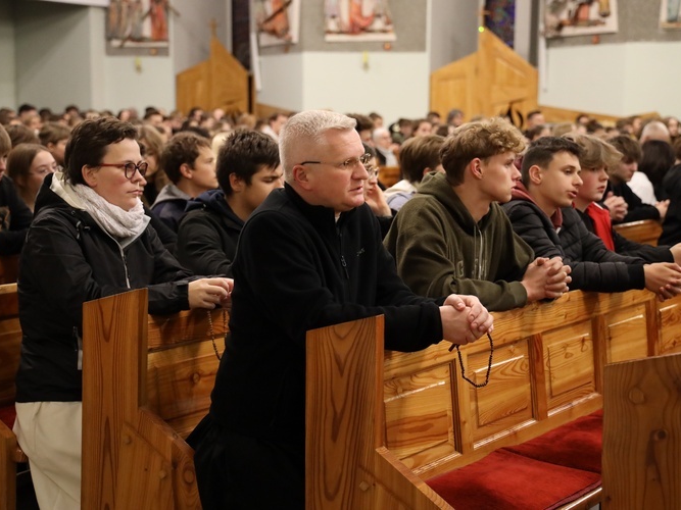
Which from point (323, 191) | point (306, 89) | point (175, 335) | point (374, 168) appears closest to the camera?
point (323, 191)

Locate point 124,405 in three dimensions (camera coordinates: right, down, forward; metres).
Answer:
(-0.64, 0.45, 2.71)

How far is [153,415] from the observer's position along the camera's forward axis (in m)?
2.68

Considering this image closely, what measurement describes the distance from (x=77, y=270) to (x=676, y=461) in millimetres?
1774

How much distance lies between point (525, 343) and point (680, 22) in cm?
1366

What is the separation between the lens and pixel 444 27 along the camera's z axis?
60.3 ft

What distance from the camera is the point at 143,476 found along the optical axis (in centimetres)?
271

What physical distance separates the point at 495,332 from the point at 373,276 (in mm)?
786

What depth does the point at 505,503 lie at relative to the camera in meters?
2.78

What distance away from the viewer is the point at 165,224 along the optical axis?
14.4 ft

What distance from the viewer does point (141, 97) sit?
19.5 meters

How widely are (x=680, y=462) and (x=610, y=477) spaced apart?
0.56ft

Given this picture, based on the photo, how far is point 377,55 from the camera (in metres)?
17.6

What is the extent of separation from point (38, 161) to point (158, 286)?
285 cm

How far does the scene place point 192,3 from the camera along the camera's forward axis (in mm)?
19986

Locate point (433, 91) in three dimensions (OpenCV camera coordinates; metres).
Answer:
(1.80, -3.17, 17.66)

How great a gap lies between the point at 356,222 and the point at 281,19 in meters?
15.9

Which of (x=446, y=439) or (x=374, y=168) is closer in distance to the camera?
(x=446, y=439)

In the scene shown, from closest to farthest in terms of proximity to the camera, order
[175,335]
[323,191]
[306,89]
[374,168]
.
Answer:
[323,191], [175,335], [374,168], [306,89]

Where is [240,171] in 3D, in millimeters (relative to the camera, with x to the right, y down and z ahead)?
(-413, -343, 3766)

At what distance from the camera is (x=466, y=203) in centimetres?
340

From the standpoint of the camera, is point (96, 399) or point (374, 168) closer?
point (96, 399)

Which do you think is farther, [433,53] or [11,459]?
[433,53]
